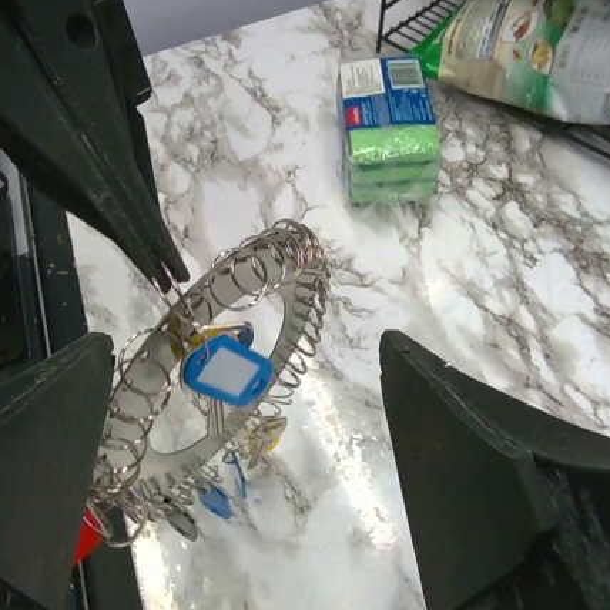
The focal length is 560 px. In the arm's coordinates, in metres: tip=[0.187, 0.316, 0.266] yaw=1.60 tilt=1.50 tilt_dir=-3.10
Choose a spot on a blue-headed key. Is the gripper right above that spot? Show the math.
Blue-headed key: pixel (224, 371)
Going straight down, the gripper lands at: (292, 537)
Offset right in the picture ≈ -0.013 m
Offset up in the picture ≈ 0.016 m
Picture right, in the arm's axes = (cos(yaw), sin(yaw)) = (cos(1.60), sin(1.60)) = (-0.029, 1.000)
Picture up, in the arm's axes = (-sin(yaw), cos(yaw)) = (-1.000, -0.029)
Move = offset right · picture right + offset up · picture up = -0.013 · (-0.029, 1.000) + 0.016 · (-1.000, -0.029) = (-0.016, -0.013) m
New position = tip + move = (0.187, 0.316) + (-0.016, -0.013) = (0.171, 0.303) m
Length of the move = √((-0.016)² + (-0.013)²) = 0.021 m
Lined up (within 0.02 m)? 0.021 ≥ 0.02, so no
